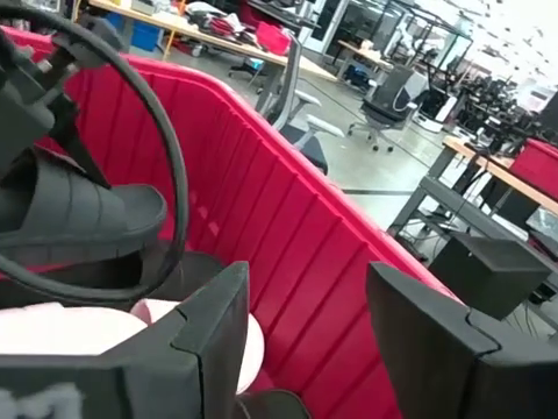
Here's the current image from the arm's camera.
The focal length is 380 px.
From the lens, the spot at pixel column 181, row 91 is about 445 millimetres away.
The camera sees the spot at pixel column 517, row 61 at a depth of 4813 millimetres.
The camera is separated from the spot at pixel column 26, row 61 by 216 millimetres.
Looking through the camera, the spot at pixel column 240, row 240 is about 418 millimetres away.
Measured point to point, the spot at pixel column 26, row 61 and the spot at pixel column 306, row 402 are 343 millimetres apart.
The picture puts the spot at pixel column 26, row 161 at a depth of 257 millimetres.
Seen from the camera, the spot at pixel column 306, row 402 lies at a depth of 347 millimetres.
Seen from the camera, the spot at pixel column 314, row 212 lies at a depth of 334 millimetres.
